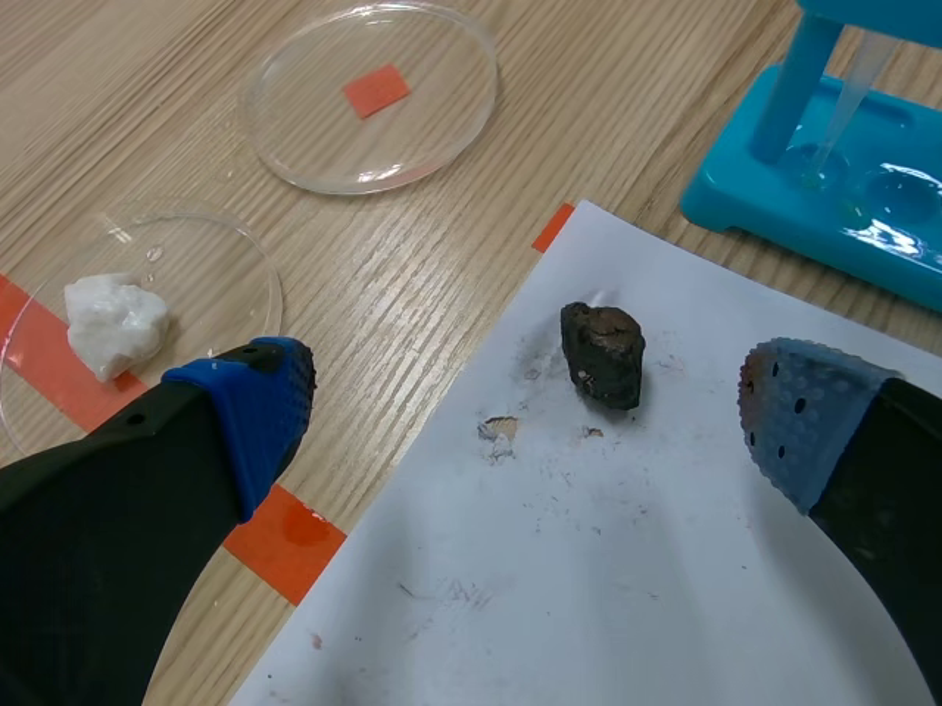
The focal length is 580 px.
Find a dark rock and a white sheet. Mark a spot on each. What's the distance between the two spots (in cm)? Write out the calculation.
Dark rock: pixel (605, 355), depth: about 13.4 cm
White sheet: pixel (661, 589), depth: about 12.9 cm
Gap across the image: about 5.4 cm
Depth gap = 13.4 - 12.9 = 0.5 cm
Straight-line distance = sqrt(gap across the image^2 + depth gap^2) = sqrt(5.4^2 + 0.5^2) = 5.4 cm
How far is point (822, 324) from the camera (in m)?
0.150
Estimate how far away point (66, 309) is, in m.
0.170
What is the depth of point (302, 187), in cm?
19.4
